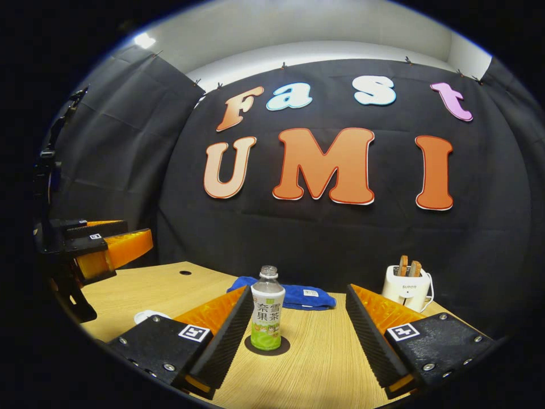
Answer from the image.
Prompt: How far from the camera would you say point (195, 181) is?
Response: Roughly 791 millimeters.

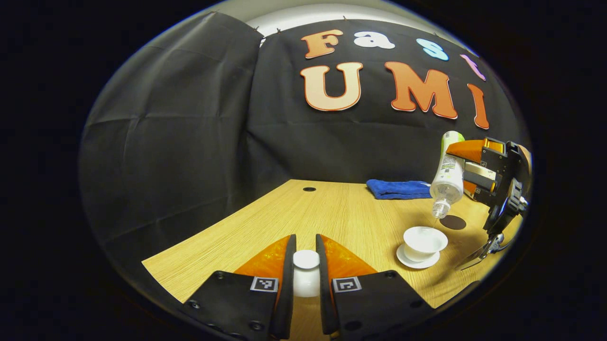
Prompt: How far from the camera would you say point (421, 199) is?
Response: Roughly 476 millimeters.

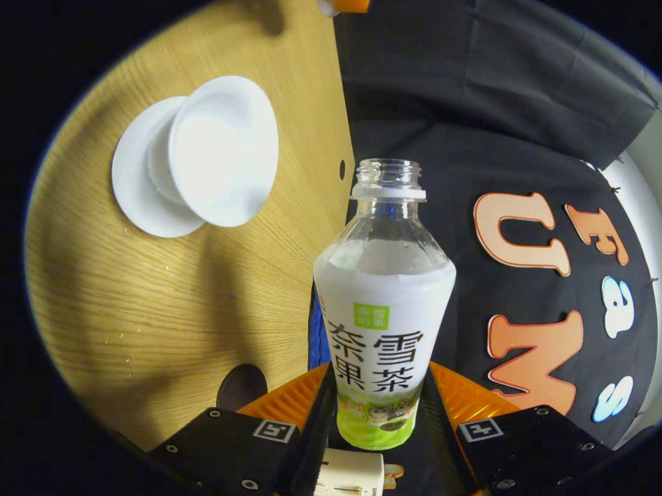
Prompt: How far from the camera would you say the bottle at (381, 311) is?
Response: Roughly 70 millimeters.

